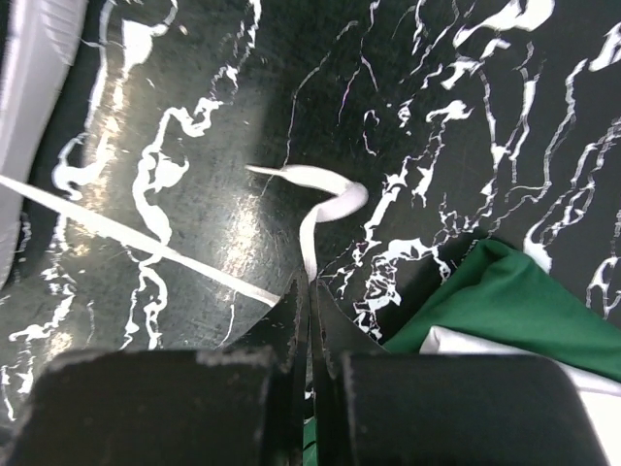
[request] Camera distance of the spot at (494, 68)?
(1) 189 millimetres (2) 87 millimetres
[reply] (1) 189 millimetres
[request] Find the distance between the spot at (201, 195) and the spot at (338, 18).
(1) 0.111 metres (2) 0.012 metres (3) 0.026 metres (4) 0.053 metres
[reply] (1) 0.111 metres
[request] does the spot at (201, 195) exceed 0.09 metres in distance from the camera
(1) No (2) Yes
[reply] (2) Yes
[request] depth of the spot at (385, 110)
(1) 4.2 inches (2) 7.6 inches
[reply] (2) 7.6 inches
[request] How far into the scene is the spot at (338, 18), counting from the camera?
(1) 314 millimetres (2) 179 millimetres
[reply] (2) 179 millimetres
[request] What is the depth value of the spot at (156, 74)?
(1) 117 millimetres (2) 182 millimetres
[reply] (2) 182 millimetres
